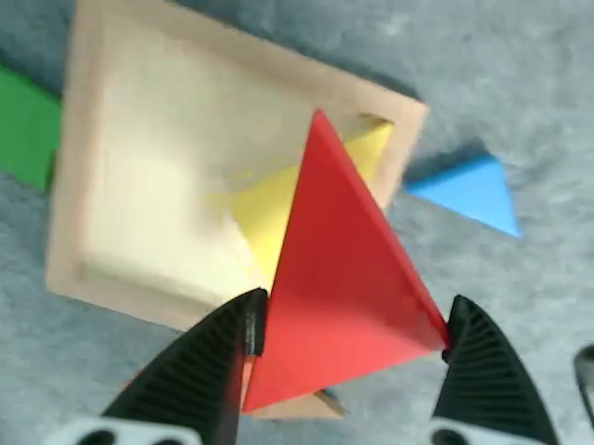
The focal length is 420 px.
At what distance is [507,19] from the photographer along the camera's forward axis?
14.1cm

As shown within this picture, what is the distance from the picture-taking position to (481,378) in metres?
0.088

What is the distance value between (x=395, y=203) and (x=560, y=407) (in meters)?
0.134

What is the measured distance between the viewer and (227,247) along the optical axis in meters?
0.173

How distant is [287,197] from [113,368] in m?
0.124

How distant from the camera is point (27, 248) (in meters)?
0.178

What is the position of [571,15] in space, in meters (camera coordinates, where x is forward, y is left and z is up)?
(0.140, -0.089, 0.070)

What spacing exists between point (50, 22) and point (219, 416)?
0.476ft

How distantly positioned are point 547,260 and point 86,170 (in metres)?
0.186

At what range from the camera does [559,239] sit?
0.170m

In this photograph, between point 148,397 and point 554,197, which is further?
point 554,197

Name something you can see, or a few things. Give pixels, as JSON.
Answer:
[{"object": "red triangle", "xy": [342, 287]}]

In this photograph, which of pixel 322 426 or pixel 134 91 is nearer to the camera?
pixel 134 91

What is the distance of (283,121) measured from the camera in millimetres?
153

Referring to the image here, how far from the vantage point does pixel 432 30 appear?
0.144 metres

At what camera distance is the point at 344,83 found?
143 mm

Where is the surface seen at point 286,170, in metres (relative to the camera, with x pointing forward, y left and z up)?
(0.156, 0.008, 0.020)

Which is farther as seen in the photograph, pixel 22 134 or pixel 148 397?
pixel 22 134
